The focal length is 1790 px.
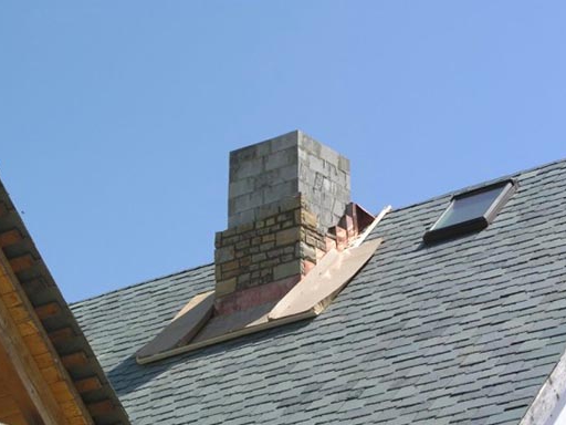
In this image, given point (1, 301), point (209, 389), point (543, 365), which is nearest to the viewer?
point (1, 301)

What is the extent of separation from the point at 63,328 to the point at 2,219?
28.3 inches

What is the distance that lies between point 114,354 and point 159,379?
49.6 inches

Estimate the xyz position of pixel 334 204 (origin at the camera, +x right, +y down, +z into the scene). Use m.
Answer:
(0.50, -0.08, 17.23)

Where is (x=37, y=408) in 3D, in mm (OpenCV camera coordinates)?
(-1386, 1106, 10084)

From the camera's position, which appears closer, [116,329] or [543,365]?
[543,365]

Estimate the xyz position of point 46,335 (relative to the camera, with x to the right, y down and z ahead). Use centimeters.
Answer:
(-132, 69, 1004)

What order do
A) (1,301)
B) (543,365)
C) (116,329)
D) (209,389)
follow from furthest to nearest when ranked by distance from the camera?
(116,329), (209,389), (543,365), (1,301)

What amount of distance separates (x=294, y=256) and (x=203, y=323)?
1037 millimetres

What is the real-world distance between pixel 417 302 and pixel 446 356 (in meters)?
1.37

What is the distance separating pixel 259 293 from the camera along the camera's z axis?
1625 cm

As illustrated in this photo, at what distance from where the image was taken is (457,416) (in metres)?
12.1

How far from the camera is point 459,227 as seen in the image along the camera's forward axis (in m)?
15.6

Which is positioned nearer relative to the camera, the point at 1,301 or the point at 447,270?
the point at 1,301

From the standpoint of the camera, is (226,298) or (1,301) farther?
(226,298)

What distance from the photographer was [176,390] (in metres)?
15.0

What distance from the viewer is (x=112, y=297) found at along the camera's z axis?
60.6 ft

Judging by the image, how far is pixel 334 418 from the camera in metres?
12.9

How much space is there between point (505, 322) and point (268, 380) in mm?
2123

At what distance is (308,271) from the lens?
638 inches

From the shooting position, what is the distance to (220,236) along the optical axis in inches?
668

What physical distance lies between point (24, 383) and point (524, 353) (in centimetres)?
403

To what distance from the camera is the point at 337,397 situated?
13.3 m
